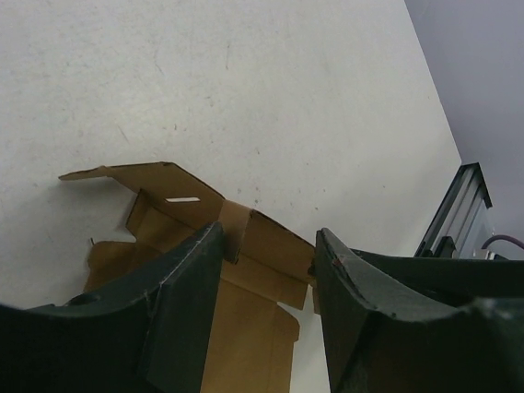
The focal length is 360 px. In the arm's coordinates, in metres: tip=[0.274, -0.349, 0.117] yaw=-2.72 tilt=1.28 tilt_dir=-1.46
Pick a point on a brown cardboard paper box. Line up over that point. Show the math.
Brown cardboard paper box: pixel (254, 335)
Where the gripper would land: (156, 249)
Gap right in the image ~ 0.079 m
Gap up in the image ~ -0.054 m
Image right, in the arm's axes = (cos(yaw), sin(yaw)) = (cos(-2.72), sin(-2.72)) = (-0.912, -0.409)
Image up, in the arm's axes = (-sin(yaw), cos(yaw)) = (0.409, -0.912)
Move = gap right * image right + gap up * image up = 0.079 * (-0.912, -0.409) + (-0.054) * (0.409, -0.912) = (-0.094, 0.017) m
Goal = tip + move = (0.274, -0.349) + (-0.094, 0.017) = (0.180, -0.332) m
Length of the move = sqrt((-0.094)**2 + 0.017**2) = 0.096 m
Lined up to begin with (within 0.02 m)? 0.096 >= 0.02, so no
